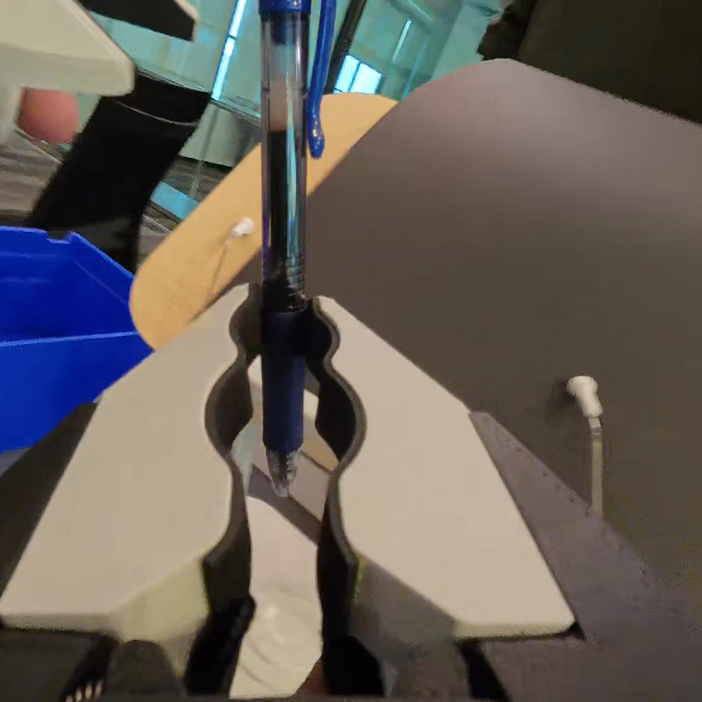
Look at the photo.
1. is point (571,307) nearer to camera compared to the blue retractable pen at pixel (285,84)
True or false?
false
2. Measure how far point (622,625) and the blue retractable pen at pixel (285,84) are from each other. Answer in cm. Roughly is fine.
around 10 centimeters
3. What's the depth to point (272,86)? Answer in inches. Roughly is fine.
around 4 inches
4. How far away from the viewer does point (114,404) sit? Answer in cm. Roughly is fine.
around 9 centimeters
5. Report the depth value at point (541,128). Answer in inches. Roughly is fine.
around 16 inches
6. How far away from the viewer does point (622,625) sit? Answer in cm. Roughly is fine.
around 7 centimeters
